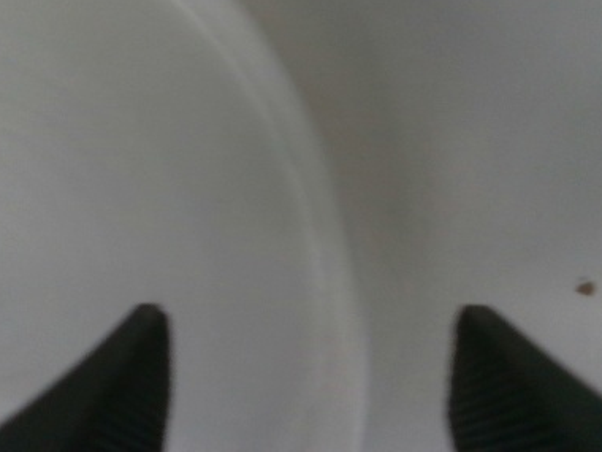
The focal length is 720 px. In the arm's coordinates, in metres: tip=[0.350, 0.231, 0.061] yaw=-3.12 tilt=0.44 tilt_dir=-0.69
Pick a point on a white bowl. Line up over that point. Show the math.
White bowl: pixel (2, 167)
Spot straight below the gripper: (372, 289)
Gap right in the picture ~ -0.090 m
Gap up in the picture ~ 0.026 m
Picture right, in the arm's axes = (cos(yaw), sin(yaw)) = (cos(-3.12), sin(-3.12)) = (-1.000, -0.022)
Picture up, in the arm's axes = (-sin(yaw), cos(yaw)) = (0.022, -1.000)
Move = gap right * picture right + gap up * picture up = -0.090 * (-1.000, -0.022) + 0.026 * (0.022, -1.000) = (0.091, -0.024) m
Target = tip + move = (0.350, 0.231) + (0.091, -0.024) = (0.441, 0.207) m
Distance to move = sqrt(0.091**2 + (-0.024)**2) = 0.094 m
Lined up before moving (within 0.02 m)? 0.094 >= 0.02, so no
